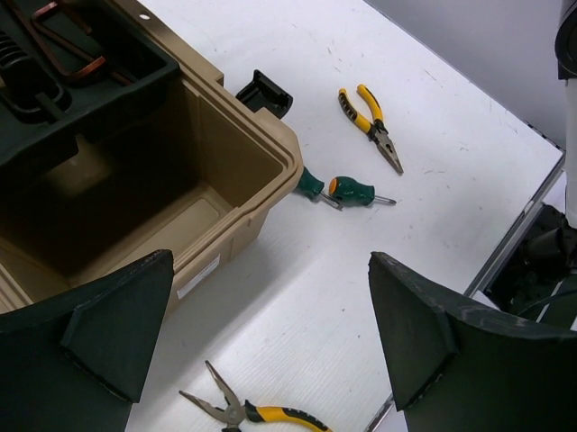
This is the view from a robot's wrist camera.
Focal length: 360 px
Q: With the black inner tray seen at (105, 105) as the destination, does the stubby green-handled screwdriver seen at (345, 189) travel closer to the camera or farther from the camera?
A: Closer.
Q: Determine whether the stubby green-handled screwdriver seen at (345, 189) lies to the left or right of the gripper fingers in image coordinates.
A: Right.
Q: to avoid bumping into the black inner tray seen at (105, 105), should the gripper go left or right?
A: Right.
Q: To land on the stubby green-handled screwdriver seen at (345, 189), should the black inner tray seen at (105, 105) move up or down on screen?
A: Down.
